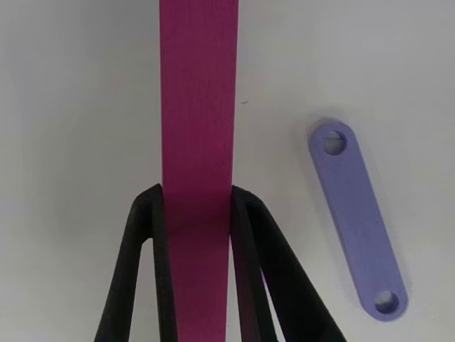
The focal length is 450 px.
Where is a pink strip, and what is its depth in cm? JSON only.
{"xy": [195, 279], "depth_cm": 13.1}
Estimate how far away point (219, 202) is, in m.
0.124
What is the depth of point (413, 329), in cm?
19.6
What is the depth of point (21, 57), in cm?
20.0
